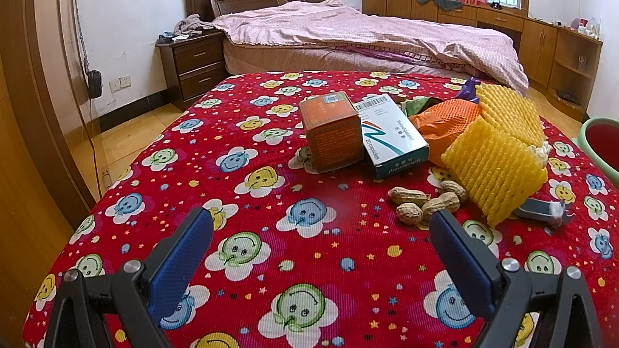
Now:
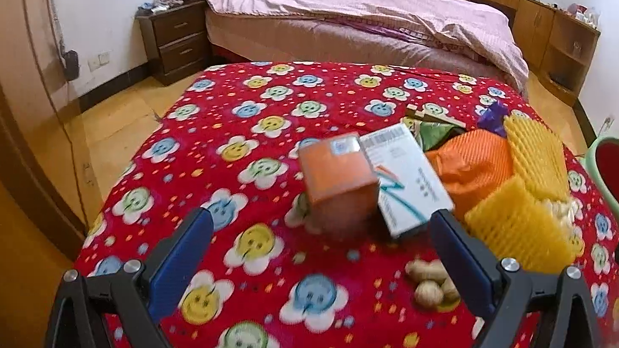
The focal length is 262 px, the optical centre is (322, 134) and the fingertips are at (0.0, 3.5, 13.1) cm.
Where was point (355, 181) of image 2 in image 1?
[340, 116]
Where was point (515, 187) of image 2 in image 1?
[481, 125]
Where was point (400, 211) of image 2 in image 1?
[382, 149]
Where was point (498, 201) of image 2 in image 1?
[468, 138]
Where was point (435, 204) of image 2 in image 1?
[411, 142]
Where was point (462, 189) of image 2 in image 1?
[438, 137]
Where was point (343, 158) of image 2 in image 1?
[332, 104]
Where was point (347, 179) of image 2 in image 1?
[334, 116]
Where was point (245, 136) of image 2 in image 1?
[260, 116]
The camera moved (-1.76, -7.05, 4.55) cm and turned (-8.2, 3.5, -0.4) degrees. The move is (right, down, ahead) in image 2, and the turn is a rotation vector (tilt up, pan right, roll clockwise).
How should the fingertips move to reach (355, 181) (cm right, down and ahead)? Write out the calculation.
Match in image 1: (340, 116)
Lens distortion: small
With the camera's turn undone = (340, 116) rotated by (8.2, -3.5, 0.4) degrees = (324, 78)
Shift in y = 78 - 181 = -103 px
Pixels from centre = 78 - 134 = -56 px
Depth = (focal length × move down - pixels from centre × move ahead) / shift = (262 × (-7.05) - (-56) × 4.55) / (-103) = (-1847.1 - (-254.8)) / (-103) = -1592.3 / (-103) = 15.5 cm
Right of the camera = (x - centre x) × depth / focal length = (355 - 322) × 15.5 / 262 = 2.0 cm
Down from the camera = (y - centre y) × depth / focal length = (181 - 134) × 15.5 / 262 = 2.8 cm
From the fingertips = (right, down, depth) - fingertips = (2.0, 2.8, 15.5) - (0.0, 3.5, 13.1) = (2.0, -0.7, 2.4) cm
Between the fingers? no
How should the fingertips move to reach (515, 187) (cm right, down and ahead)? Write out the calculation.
Match in image 1: (481, 125)
Lens distortion: too large to triangulate
Estimated depth ≈ 14.2 cm
Right of the camera ≈ 13.3 cm
Down from the camera ≈ 3.6 cm
From the fingertips = (right, down, depth) - fingertips = (13.3, 3.6, 14.2) - (0.0, 3.5, 13.1) = (13.3, 0.1, 1.1) cm
Between the fingers? no
